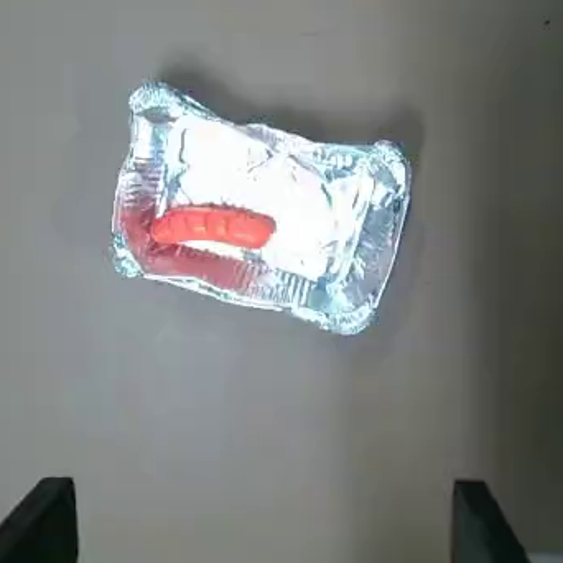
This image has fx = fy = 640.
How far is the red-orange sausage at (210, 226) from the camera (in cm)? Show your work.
True span: about 10.1 cm
Opposite edges: (154, 223), (274, 230)
Apparent span = sqrt((274 - 154)^2 + (230 - 223)^2) = 120 px
Depth = focal length * true span / apparent span = 640 * 10.1 / 120 = 53.9 cm
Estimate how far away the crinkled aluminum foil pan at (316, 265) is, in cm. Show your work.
True span: about 22.7 cm
Opposite edges: (119, 174), (396, 247)
Apparent span = sqrt((396 - 119)^2 + (247 - 174)^2) = 286 px
Depth = focal length * true span / apparent span = 640 * 22.7 / 286 = 50.8 cm
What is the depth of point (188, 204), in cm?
53.8
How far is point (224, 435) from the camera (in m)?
0.600
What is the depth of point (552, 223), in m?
0.538
